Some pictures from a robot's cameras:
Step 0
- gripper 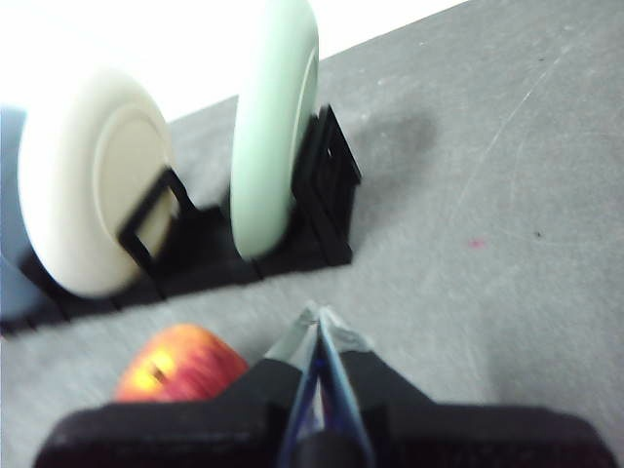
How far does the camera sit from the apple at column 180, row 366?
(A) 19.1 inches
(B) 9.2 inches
B
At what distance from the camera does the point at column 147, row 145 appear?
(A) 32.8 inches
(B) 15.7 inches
B
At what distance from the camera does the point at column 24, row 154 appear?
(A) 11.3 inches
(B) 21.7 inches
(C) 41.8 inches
A
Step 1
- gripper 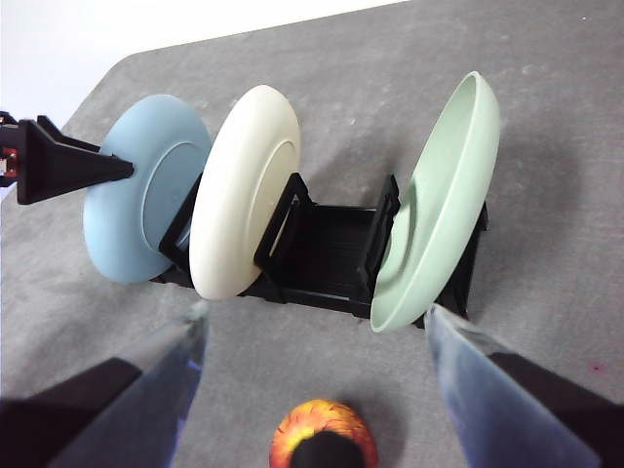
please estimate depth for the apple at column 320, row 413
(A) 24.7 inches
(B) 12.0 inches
B
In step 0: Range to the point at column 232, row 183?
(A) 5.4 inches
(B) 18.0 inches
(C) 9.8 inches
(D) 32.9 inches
C
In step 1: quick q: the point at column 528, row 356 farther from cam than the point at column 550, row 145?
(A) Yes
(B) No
B
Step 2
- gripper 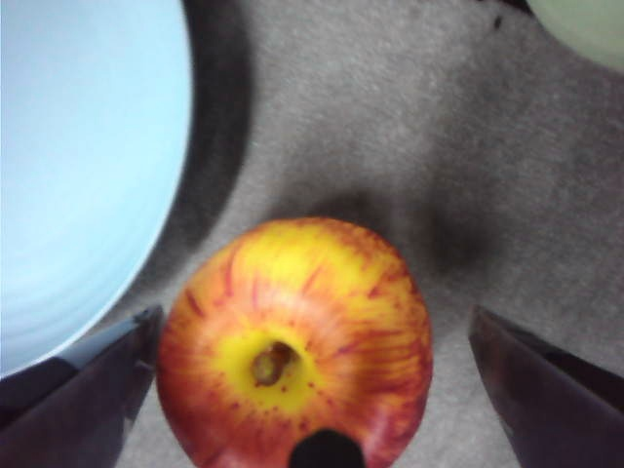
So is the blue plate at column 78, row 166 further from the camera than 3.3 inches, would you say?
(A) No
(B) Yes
B
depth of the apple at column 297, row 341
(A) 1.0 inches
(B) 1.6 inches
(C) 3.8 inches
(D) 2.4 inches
C
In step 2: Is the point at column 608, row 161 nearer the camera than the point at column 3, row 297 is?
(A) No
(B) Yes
B
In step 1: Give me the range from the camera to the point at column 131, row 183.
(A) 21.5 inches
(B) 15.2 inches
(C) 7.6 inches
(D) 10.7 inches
B
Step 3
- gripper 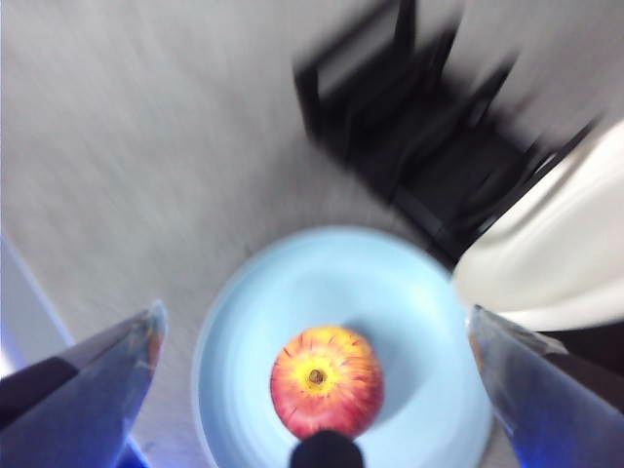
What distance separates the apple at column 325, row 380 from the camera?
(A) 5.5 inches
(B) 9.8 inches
B
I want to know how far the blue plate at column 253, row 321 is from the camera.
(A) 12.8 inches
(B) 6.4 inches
A
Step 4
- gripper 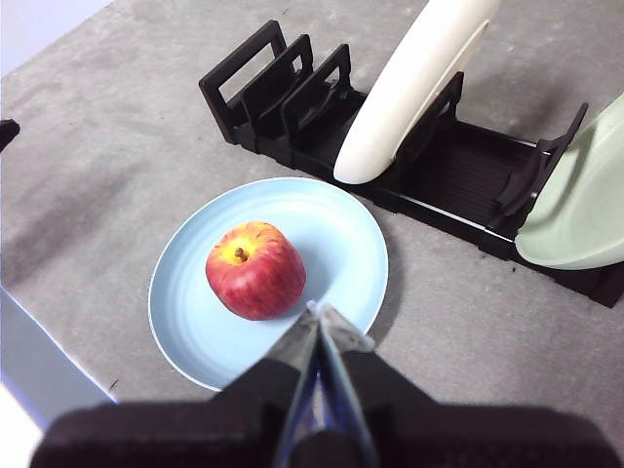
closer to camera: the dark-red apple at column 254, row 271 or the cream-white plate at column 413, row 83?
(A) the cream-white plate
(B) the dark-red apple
A
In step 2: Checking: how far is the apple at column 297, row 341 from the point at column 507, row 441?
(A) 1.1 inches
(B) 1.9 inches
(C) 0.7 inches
B
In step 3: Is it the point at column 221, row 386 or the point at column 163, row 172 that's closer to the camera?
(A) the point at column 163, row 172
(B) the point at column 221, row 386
B
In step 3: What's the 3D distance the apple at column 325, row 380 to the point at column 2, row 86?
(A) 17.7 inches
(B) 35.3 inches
A
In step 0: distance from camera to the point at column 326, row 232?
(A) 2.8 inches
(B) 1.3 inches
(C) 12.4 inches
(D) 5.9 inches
C
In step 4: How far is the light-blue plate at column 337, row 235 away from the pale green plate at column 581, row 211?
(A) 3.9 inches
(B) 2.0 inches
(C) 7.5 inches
C
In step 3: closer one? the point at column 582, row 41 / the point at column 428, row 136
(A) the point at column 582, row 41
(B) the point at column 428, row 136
B
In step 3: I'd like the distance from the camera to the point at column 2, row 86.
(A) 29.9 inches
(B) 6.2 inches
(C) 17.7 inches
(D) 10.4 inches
C
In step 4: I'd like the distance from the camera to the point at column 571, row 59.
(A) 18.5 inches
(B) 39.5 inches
A
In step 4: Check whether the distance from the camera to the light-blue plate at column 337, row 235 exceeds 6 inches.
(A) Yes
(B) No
A
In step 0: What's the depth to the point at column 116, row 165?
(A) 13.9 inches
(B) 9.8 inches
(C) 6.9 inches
A
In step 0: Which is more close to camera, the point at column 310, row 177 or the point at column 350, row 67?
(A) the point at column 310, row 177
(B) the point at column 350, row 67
A
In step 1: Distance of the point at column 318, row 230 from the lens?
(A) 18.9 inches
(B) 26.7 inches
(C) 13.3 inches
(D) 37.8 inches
A
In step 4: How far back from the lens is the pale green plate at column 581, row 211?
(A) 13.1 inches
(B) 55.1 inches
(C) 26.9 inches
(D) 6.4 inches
A
